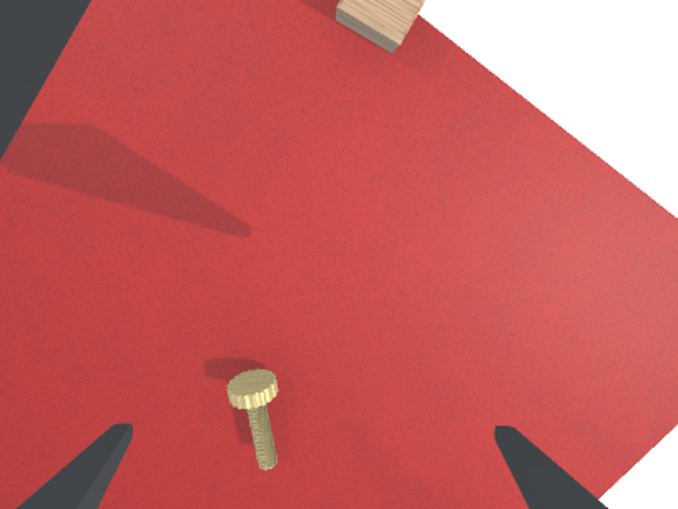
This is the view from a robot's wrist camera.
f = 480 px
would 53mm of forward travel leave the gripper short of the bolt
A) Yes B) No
A) Yes
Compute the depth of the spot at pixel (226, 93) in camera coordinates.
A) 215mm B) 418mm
A) 215mm
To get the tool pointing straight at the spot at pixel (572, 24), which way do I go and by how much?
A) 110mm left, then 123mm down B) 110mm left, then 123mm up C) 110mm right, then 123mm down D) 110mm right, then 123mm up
D) 110mm right, then 123mm up
